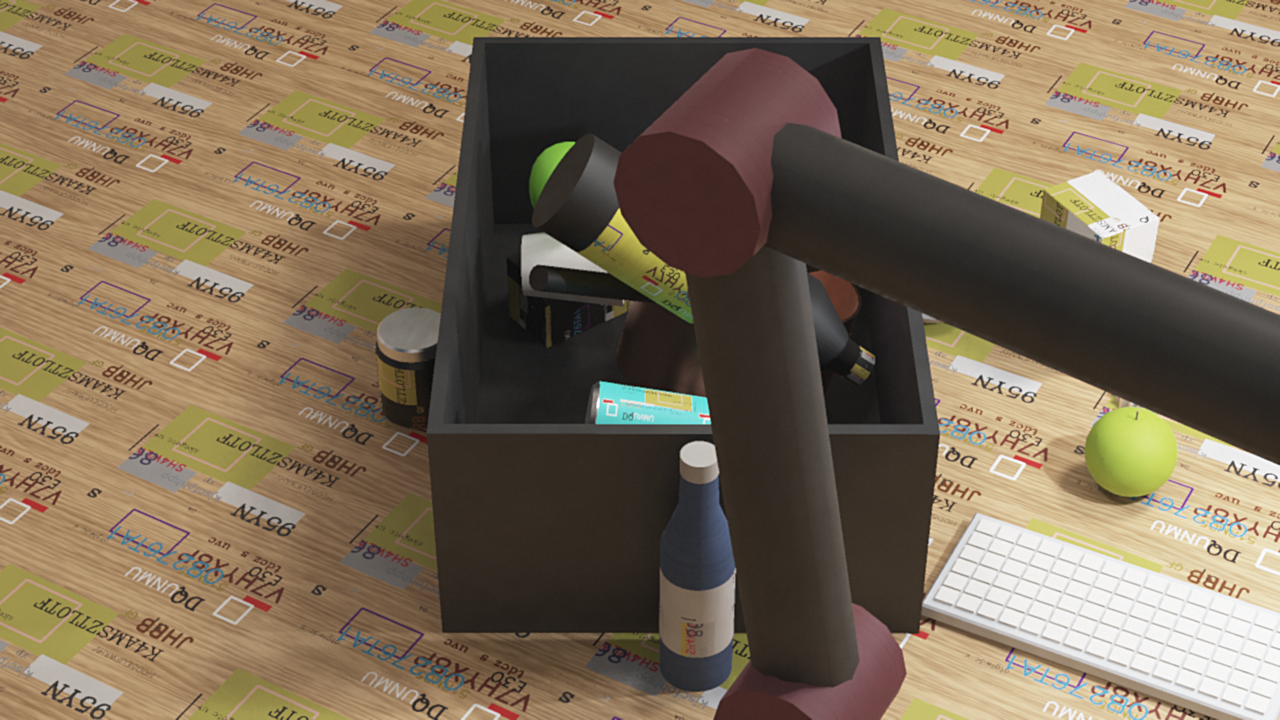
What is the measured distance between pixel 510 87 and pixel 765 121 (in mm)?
950

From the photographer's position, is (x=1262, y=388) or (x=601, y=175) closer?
(x=1262, y=388)

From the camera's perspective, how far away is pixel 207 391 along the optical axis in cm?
217.6

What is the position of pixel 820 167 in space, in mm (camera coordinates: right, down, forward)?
(106, -113, 1345)

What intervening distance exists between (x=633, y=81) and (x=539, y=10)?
1.610ft

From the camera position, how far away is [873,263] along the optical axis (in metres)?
1.331

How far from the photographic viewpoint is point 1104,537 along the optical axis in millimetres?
2017

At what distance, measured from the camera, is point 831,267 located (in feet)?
4.445

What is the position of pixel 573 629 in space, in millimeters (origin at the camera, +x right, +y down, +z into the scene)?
(-56, 226, 1924)

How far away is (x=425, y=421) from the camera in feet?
6.957

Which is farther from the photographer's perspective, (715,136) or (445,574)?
(445,574)

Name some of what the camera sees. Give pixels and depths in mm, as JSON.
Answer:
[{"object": "jar", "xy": [407, 365], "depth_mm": 2082}, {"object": "bottle", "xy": [697, 579], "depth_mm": 1794}]

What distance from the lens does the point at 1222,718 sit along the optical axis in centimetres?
184.4

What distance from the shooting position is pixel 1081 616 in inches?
75.59

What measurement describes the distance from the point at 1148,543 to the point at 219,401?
0.864 meters

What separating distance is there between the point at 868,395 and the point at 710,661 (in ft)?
1.335

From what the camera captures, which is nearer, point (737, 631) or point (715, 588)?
point (715, 588)

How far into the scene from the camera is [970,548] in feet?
6.500
